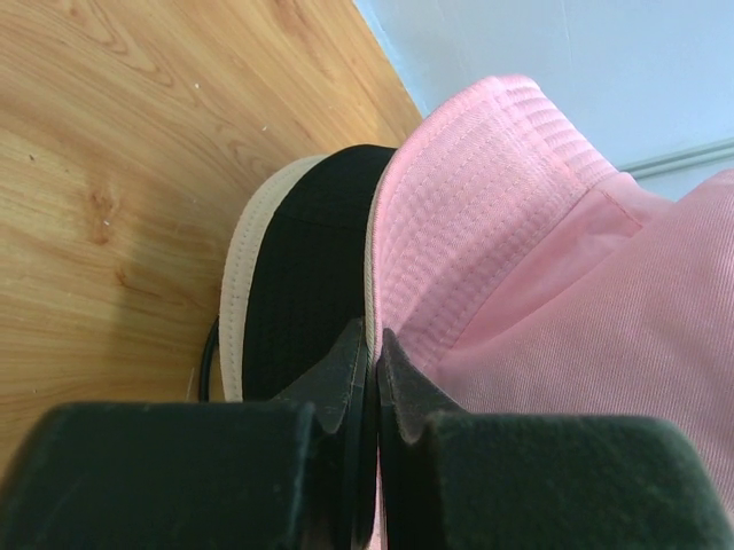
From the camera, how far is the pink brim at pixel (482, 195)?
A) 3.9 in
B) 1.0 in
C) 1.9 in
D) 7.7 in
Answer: D
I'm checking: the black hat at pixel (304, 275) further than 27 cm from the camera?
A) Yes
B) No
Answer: B
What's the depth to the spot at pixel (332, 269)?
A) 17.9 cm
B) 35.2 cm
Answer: A
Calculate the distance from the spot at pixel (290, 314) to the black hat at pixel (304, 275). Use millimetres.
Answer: 17 mm.
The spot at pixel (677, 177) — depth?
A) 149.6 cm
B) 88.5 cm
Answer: B
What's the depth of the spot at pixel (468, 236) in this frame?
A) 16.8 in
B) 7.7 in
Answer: B
